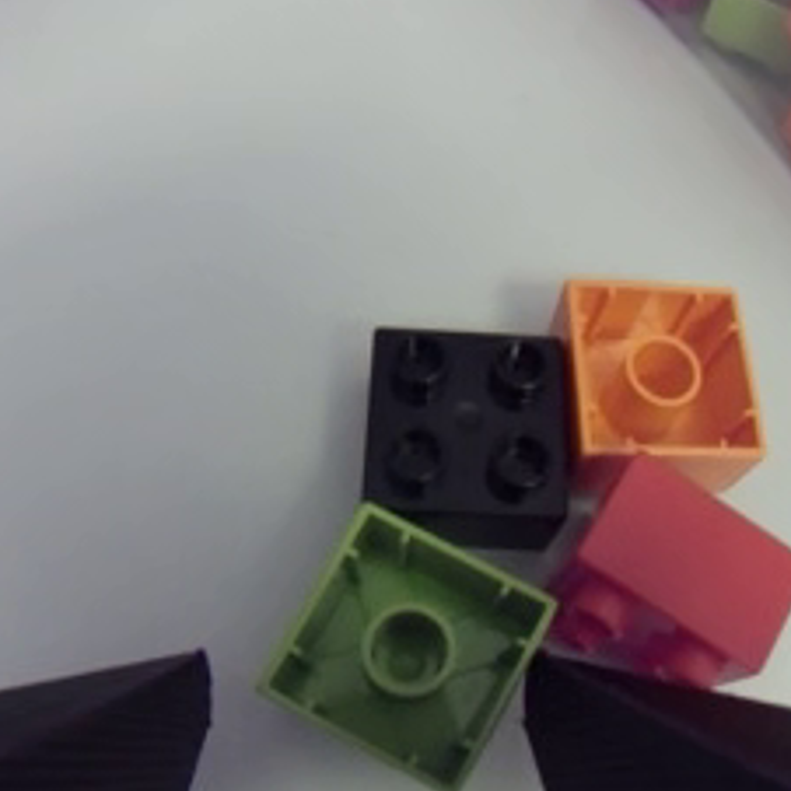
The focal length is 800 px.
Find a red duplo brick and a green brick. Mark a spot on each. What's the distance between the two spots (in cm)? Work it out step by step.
Red duplo brick: at (677, 586), depth ≈ 10.2 cm
Green brick: at (414, 638), depth ≈ 11.2 cm
Difference in the image plane ≈ 3.6 cm
Depth difference = 11.2 − 10.2 = 1.0 cm
Straight-line distance = √(difference in the image plane² + depth difference²) = √(3.6² + 1.0²) = 3.7 cm
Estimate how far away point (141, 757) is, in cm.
9.1
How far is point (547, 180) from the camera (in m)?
0.165
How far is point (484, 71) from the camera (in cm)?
17.8
